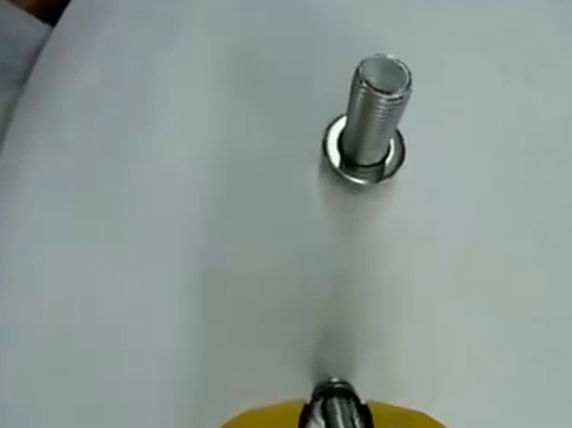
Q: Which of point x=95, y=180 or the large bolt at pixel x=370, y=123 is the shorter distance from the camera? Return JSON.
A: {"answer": "large bolt at pixel x=370, y=123"}
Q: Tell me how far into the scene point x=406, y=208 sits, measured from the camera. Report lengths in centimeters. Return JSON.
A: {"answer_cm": 15.2}
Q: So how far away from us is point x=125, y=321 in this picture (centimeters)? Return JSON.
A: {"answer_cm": 14.8}
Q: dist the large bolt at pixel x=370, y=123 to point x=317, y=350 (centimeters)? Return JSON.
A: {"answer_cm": 9.3}
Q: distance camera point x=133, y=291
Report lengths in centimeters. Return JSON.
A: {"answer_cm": 15.2}
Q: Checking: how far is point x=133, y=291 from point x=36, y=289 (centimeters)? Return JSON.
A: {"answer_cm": 7.0}
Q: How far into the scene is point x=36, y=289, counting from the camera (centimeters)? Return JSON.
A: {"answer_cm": 15.7}
